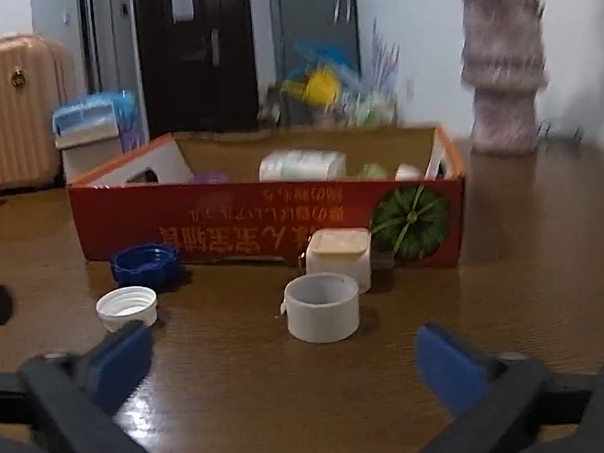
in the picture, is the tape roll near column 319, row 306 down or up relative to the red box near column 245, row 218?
down

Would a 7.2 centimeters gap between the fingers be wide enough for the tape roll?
yes

